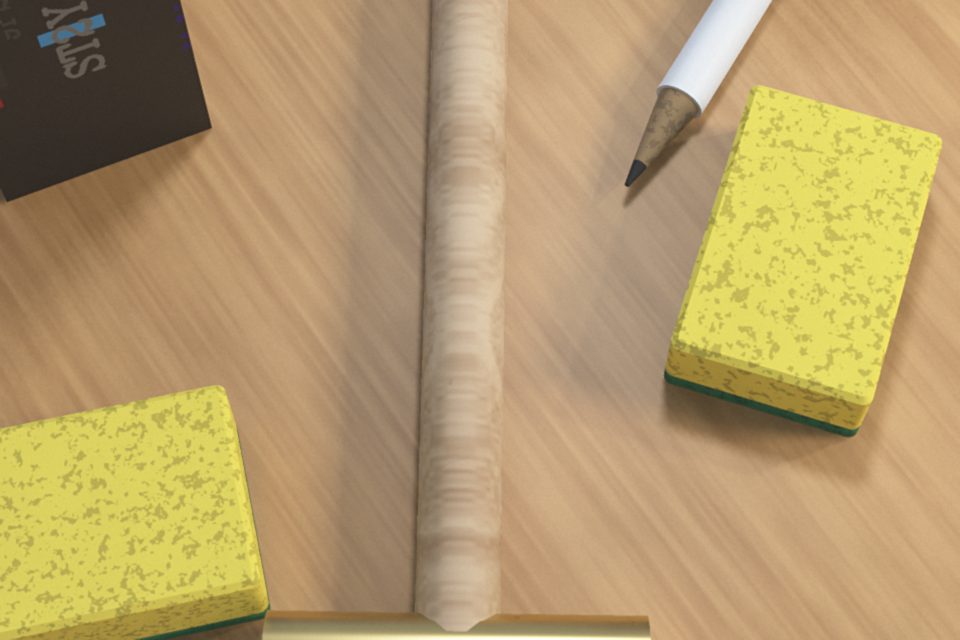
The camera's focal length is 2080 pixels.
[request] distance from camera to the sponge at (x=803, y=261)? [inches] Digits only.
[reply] 24.8
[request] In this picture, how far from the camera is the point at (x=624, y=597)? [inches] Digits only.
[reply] 24.4
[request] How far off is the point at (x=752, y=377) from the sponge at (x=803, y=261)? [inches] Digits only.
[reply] 1.6
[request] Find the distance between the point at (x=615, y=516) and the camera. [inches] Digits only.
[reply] 24.8
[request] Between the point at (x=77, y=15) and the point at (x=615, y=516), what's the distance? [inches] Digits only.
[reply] 8.6
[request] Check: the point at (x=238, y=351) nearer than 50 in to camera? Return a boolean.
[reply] True
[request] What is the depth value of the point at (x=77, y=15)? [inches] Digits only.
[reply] 23.5
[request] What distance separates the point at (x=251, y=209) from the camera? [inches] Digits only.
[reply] 26.5
